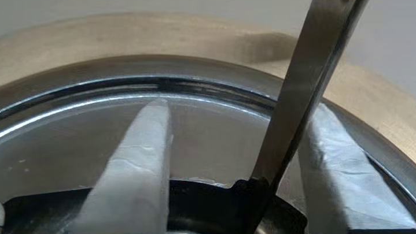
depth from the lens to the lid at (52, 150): 15cm
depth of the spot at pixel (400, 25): 21cm
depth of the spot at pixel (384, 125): 16cm
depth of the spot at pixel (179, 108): 17cm
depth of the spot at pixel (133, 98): 16cm
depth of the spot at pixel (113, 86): 16cm
